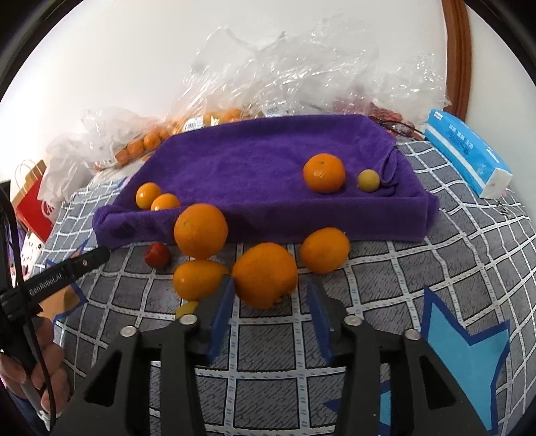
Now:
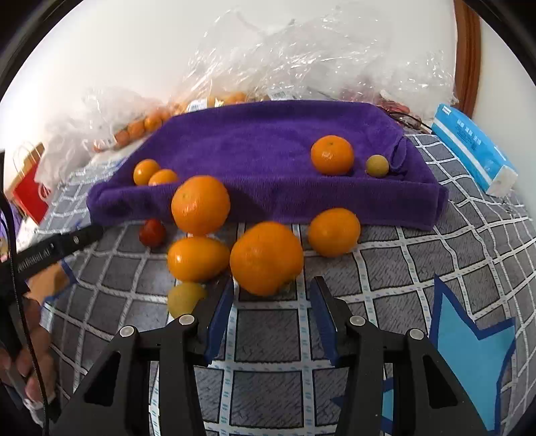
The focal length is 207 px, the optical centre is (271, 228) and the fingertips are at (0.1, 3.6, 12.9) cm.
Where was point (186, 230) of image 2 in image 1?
[188, 254]
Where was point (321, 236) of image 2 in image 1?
[313, 254]
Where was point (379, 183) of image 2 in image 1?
[367, 201]
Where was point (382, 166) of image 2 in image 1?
[373, 180]
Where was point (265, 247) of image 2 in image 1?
[263, 263]
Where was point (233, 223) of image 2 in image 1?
[232, 244]
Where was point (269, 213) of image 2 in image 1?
[264, 234]
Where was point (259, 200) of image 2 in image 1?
[255, 222]
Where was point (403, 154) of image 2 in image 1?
[393, 167]
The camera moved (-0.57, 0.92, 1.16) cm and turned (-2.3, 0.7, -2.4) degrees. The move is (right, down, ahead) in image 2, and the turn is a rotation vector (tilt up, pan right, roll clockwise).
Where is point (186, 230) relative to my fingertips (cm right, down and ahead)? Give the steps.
Match in image 1: (188, 254)
Lens distortion: too large to triangulate
Estimated depth ≈ 12.5 cm
Right of the camera ≈ -5.5 cm
Down from the camera ≈ 0.1 cm
Offset = (right, down, depth) - fingertips = (-5.5, 0.1, 12.5) - (0.1, 3.6, 12.9) = (-5.6, -3.5, -0.4) cm
Between the fingers? no
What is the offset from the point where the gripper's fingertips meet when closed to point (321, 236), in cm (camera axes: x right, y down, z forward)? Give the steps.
Match in image 1: (313, 254)
Lens distortion: small
Corrected for the turn = (313, 254) rotated by (2.3, -0.7, 2.4) degrees = (309, 247)
Disparity in x = 309 - 321 = -12 px
Pixels from centre = 309 - 271 = 38 px
Depth = (focal length * move right - pixels from centre * move ahead) / disparity = (207 * (-0.57) - 38 * 1.16) / (-12) = (-117.99 - 44.08) / (-12) = -162.07 / (-12) = 13.5 cm
Right of the camera = (x - centre x) * depth / focal length = (321 - 271) * 13.5 / 207 = 3.3 cm
Down from the camera = (y - centre y) * depth / focal length = (236 - 228) * 13.5 / 207 = 0.5 cm
Offset = (right, down, depth) - fingertips = (3.3, 0.5, 13.5) - (0.1, 3.6, 12.9) = (3.2, -3.1, 0.6) cm
Between the fingers? no
